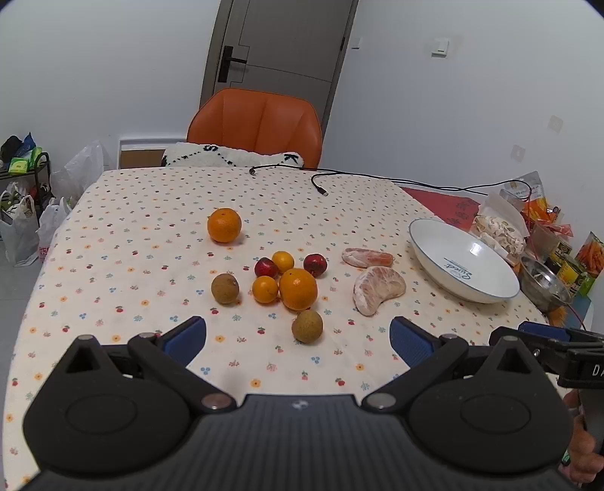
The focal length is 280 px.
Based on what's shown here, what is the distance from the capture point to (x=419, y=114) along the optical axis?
1.153 metres

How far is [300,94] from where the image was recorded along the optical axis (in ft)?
5.478

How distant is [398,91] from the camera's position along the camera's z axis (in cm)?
124.1

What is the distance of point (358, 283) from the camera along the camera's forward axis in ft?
0.975

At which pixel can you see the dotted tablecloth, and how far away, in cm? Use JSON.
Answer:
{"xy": [125, 242], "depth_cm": 29.0}

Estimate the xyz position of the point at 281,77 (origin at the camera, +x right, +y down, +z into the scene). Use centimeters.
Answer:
(-12.2, -111.8, 155.1)

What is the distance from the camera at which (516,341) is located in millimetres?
77

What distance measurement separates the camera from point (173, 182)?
455 mm

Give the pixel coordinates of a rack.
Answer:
(23, 178)

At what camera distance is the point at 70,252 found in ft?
0.810

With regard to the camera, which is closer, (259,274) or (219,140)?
(259,274)

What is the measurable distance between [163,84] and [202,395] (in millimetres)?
1780

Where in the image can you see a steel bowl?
[544,283]

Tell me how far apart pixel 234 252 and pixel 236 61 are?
1.581m

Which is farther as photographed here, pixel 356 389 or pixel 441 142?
pixel 441 142

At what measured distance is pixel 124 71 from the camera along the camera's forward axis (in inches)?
44.64

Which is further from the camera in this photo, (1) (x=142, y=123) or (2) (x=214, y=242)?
(1) (x=142, y=123)

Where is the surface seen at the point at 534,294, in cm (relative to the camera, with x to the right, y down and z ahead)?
(41.1, 7.4, 36.3)

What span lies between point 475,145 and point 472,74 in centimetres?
32.5

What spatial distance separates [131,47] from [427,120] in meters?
1.655

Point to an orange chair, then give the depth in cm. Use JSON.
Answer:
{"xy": [257, 125], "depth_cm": 95.9}

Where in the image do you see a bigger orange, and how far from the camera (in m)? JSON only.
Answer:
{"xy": [297, 289], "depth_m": 0.250}

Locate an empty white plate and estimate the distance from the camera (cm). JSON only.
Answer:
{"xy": [434, 246], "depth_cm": 44.0}
